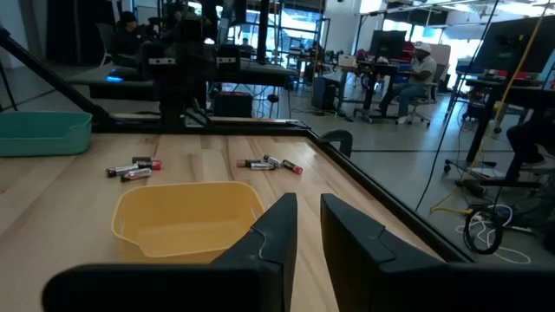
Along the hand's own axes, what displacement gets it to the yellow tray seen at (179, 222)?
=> left 14.3 centimeters; down 15.3 centimeters; forward 22.1 centimeters
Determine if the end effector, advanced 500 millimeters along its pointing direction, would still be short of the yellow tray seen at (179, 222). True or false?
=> false
